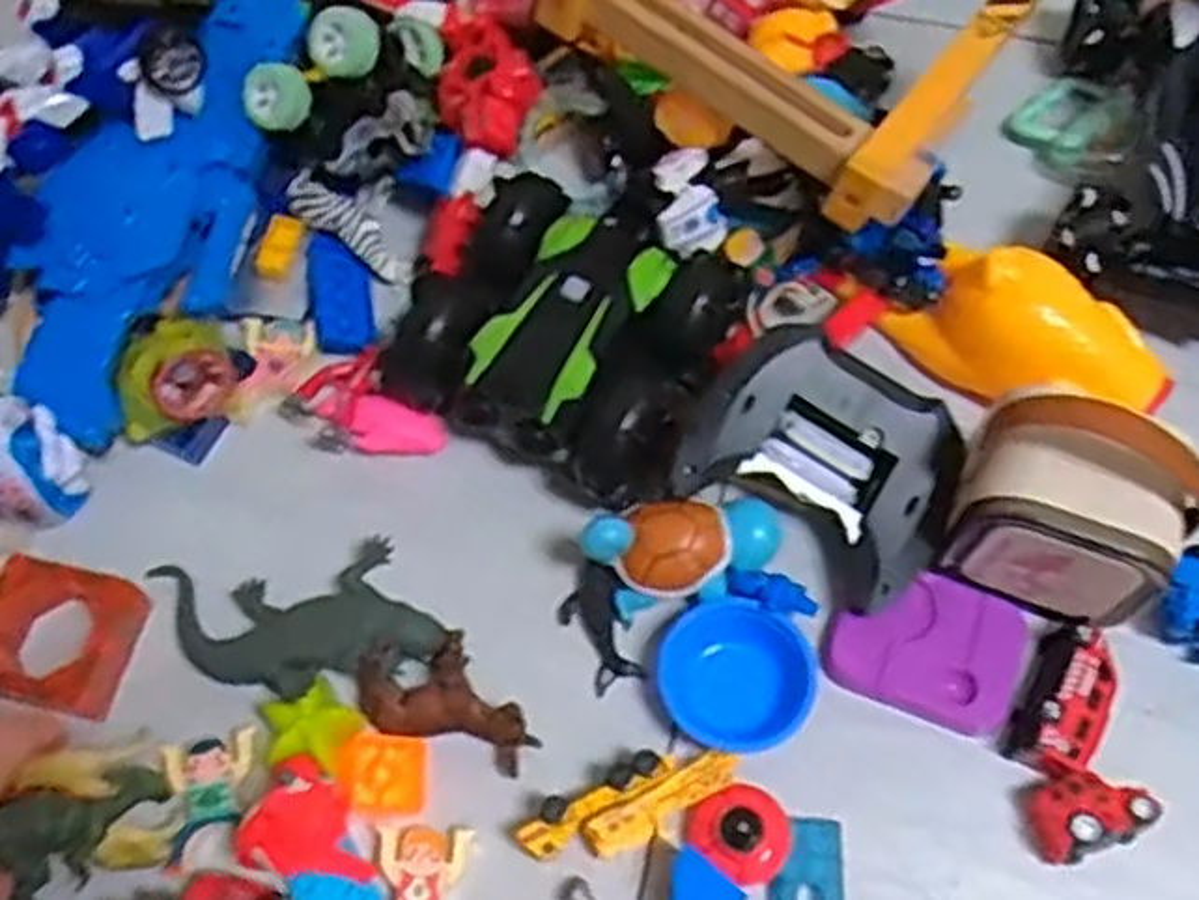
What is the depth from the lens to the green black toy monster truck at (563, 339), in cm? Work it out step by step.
Edge pixels: (418, 279), (688, 416)
True size across the view ≈ 14.9 cm
Size in pixels = √((688 - 418)² + (416 - 279)²) = 303 px
Focal length ≈ 1180 px
Distance from the camera = focal length × true size / size in pixels = 1180 × 14.9 / 303 = 58.0 cm
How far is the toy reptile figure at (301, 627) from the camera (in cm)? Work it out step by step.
Edge pixels: (181, 651), (434, 617)
True size across the view ≈ 11.5 cm
Size in pixels = √((434 - 181)² + (651 - 617)²) = 255 px
Distance from the camera = focal length × true size / size in pixels = 1180 × 11.5 / 255 = 53.2 cm
